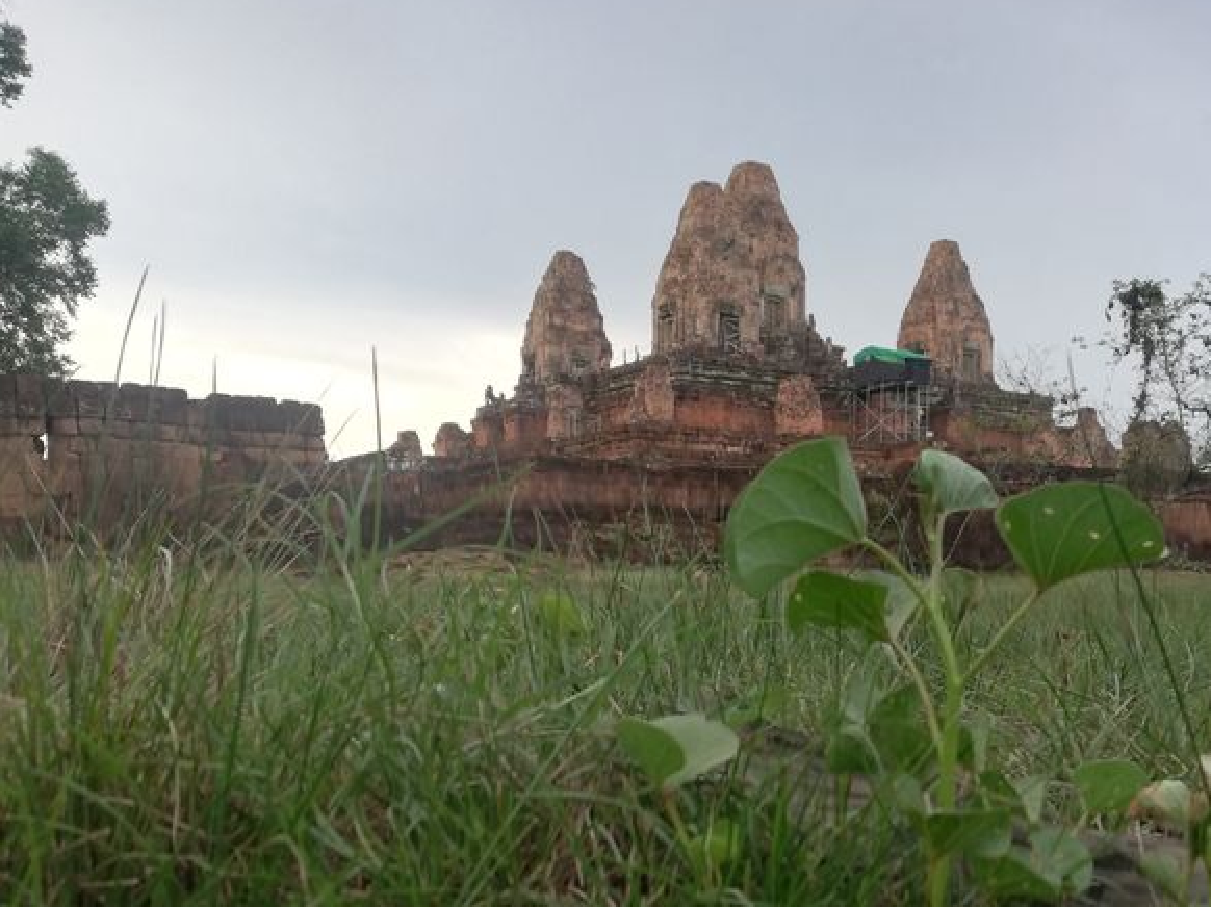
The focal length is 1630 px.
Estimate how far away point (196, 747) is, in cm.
63.3
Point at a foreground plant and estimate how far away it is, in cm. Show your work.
Pixel: (933, 602)
Opposite edges: (837, 439), (1016, 897)
Apparent size = sqrt((1016 - 837)^2 + (897 - 439)^2) = 492 px
Physical size: about 19.1 cm
Distance from the camera = focal length * physical size / apparent size = 1630 * 19.1 / 492 = 63.3 cm
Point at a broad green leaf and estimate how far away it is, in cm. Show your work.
Pixel: (1076, 531)
Opposite edges: (999, 531), (1162, 531)
Apparent size = 1162 - 999 = 163 px
Physical size: about 6.3 cm
Distance from the camera = focal length * physical size / apparent size = 1630 * 6.3 / 163 = 63.0 cm
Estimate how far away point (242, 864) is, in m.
0.63
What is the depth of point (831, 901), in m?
0.63
